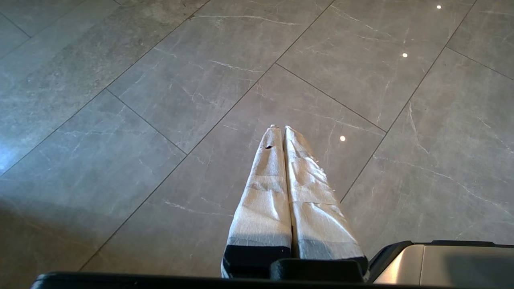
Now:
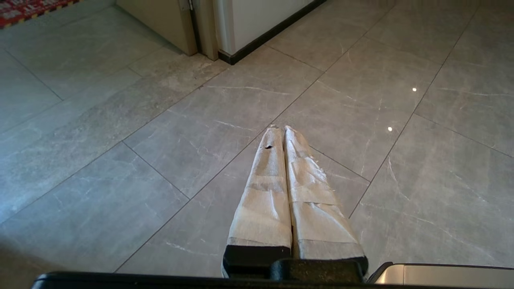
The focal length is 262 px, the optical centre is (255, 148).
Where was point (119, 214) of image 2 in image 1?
[113, 172]
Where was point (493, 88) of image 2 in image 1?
out of view
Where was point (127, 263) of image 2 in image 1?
[127, 222]
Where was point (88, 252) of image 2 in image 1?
[86, 212]
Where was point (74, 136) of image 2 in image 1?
[51, 83]
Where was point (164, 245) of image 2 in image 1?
[163, 204]
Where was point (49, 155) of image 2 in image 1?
[28, 106]
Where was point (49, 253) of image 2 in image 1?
[47, 214]
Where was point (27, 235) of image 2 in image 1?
[20, 195]
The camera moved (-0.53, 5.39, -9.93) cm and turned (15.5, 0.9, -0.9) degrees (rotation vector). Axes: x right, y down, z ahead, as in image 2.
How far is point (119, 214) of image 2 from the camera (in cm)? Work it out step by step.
Same point in image 1: (113, 172)
Lens distortion: small
With the camera's turn undone = (113, 172) rotated by (-15.5, -0.9, 0.9) degrees = (97, 245)
Parallax in y = 245 - 214 = 31 px
Pixels from centre = 245 - 148 = 97 px
Depth = (focal length * move down - pixels from centre * move ahead) / parallax = (262 * 5.39 - 97 * (-9.93)) / 31 = (1412.18 - (-963.21)) / 31 = 2375.39 / 31 = 76.6 cm
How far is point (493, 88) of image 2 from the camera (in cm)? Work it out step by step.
Same point in image 1: out of view, so can't triangulate
Estimated depth: about 112.6 cm
